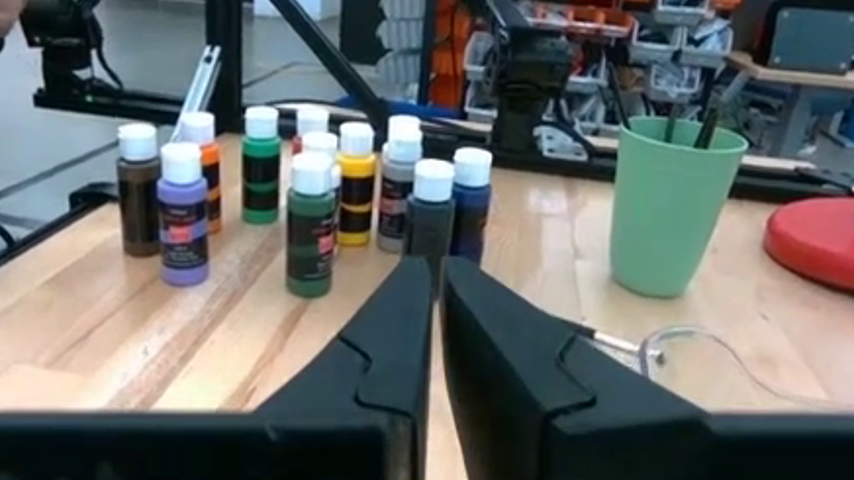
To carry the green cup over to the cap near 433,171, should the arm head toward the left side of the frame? yes
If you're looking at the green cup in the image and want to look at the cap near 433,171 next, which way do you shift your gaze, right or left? left
